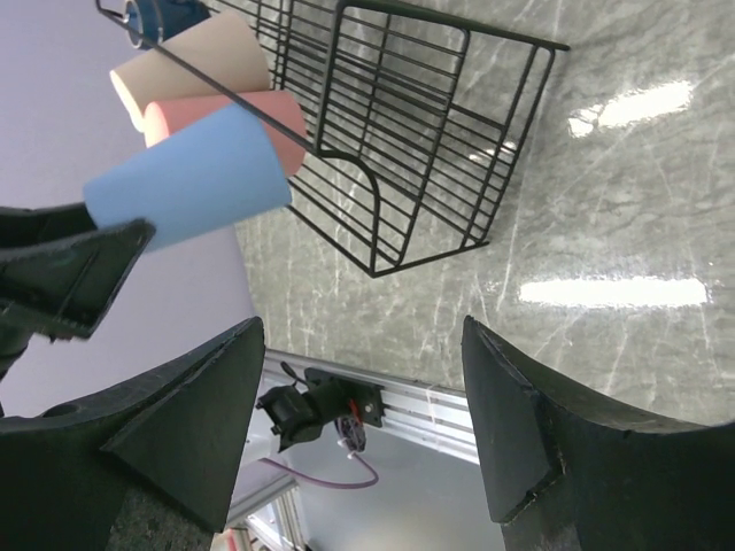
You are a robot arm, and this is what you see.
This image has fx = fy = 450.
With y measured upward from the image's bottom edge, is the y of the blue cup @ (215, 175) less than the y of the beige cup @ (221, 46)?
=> Yes.
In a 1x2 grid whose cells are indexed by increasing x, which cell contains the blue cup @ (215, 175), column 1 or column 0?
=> Column 0.
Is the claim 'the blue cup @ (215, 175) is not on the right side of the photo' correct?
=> Yes.
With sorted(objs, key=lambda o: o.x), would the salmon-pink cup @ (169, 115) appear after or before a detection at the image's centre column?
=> Before.
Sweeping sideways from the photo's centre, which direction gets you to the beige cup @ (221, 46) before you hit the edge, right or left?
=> Left.
